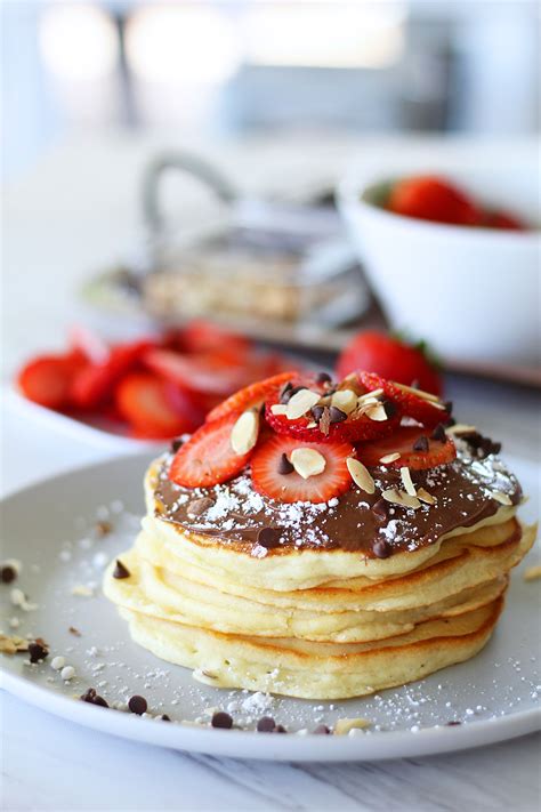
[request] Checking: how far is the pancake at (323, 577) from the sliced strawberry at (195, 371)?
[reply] Around 19.9 centimetres.
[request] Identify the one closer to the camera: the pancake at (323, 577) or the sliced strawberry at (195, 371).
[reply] The pancake.
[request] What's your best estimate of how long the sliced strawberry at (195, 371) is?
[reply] Around 3.9 centimetres.
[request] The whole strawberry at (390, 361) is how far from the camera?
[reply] Around 60.5 centimetres.
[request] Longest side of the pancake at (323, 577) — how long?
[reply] Around 11.2 centimetres.
